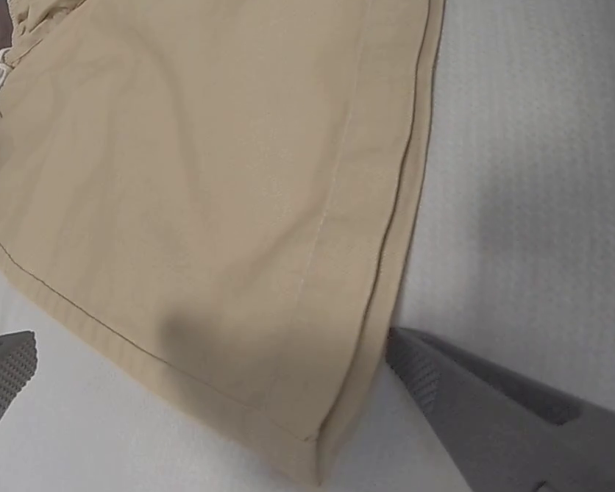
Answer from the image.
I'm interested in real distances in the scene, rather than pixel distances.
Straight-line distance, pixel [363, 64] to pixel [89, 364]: 15.9 cm.
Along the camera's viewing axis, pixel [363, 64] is 11.0 cm out.
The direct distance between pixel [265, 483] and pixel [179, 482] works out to 3.3 cm.
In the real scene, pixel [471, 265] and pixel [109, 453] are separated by 14.0 cm, point to point.
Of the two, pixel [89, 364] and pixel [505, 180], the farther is pixel [89, 364].
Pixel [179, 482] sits 11.4 cm from the camera.
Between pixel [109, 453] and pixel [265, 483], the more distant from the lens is pixel [109, 453].
